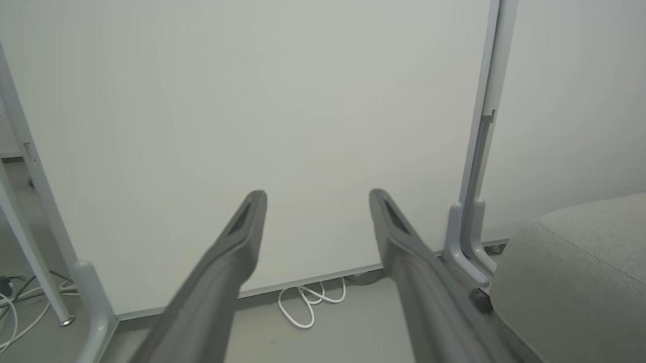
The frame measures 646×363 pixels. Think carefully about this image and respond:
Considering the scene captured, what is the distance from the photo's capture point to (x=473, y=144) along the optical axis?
2.392ft

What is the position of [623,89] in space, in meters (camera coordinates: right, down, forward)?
(0.943, -0.288, 0.787)

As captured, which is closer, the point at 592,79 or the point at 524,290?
the point at 524,290

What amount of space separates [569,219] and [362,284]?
21.40 inches

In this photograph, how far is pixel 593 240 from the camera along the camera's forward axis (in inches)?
16.82

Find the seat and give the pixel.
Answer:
[593, 287]

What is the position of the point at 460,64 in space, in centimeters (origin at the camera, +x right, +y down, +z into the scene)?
(33.0, -28.1, 63.4)

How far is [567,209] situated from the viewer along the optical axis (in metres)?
0.537

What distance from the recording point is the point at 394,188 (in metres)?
0.716

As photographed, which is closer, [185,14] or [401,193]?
[185,14]

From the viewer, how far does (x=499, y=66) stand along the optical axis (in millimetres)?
661

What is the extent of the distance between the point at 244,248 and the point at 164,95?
1.789ft

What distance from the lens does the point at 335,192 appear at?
67.9 cm

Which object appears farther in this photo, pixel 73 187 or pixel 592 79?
pixel 592 79

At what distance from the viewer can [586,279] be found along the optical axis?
0.403 meters

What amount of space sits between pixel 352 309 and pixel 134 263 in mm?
558

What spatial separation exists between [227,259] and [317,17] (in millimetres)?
566

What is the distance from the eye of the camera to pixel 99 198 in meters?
0.553
